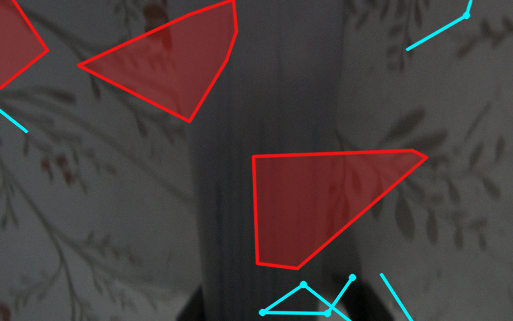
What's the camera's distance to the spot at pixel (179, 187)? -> I'd estimate 9.8 centimetres.
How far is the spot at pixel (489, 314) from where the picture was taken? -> Roughly 9.2 centimetres from the viewpoint.
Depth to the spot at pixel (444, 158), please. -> It's 8.2 centimetres away.
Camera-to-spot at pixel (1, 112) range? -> I'd estimate 10.1 centimetres.
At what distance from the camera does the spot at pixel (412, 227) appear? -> Approximately 8.8 centimetres.
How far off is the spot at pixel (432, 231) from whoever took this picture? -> 8.8 centimetres or so.
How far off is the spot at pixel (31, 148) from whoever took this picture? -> Around 10.2 centimetres.
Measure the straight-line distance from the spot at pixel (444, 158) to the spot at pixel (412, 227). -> ~2.3 centimetres
